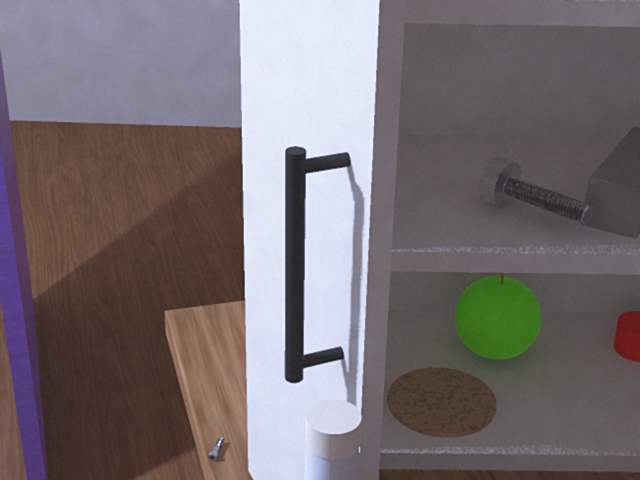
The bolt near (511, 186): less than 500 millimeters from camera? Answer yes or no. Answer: No
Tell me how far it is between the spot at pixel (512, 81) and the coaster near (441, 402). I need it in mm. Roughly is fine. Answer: 289 millimeters
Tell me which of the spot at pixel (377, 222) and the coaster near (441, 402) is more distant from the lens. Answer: The coaster near (441, 402)
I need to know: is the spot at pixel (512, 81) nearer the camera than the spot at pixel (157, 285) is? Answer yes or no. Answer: Yes
